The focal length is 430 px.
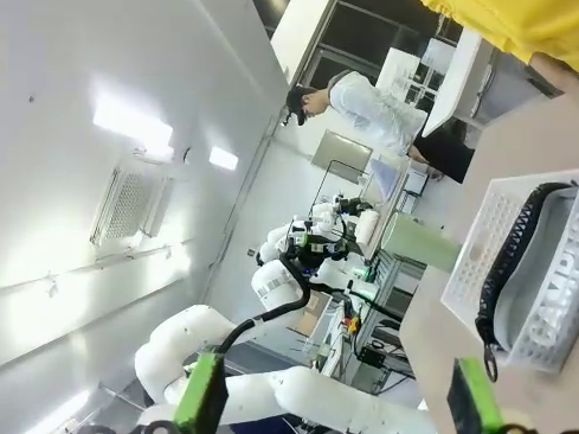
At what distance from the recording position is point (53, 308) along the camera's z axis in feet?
7.998

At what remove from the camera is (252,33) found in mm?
3738

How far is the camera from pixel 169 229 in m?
3.839

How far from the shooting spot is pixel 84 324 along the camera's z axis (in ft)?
9.457

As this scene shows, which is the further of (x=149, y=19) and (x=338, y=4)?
(x=338, y=4)

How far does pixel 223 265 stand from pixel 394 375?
3390mm

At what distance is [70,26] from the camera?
172.1 centimetres

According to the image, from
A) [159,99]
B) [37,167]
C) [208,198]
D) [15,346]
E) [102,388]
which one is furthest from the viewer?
[208,198]

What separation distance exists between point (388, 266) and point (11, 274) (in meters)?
2.100

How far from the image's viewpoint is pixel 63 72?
1.817 metres

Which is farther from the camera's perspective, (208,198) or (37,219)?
(208,198)

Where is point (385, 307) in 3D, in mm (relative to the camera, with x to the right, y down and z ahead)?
(501, 474, 2177)

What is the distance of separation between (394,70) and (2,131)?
3.691 m

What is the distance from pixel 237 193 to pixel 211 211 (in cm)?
71.1

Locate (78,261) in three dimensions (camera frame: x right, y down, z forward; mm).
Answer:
(-1381, 279, 2570)

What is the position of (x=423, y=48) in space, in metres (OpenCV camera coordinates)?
(1.681, -2.169, 5.015)

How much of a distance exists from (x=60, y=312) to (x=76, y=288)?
0.200 m

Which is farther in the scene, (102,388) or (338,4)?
(338,4)

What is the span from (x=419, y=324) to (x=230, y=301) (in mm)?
4651

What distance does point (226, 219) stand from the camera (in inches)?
208.25

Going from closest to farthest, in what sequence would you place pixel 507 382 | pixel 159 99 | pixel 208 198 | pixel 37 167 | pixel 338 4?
pixel 507 382
pixel 37 167
pixel 159 99
pixel 208 198
pixel 338 4

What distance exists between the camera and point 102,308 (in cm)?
308.0

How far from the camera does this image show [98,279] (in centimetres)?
288.2
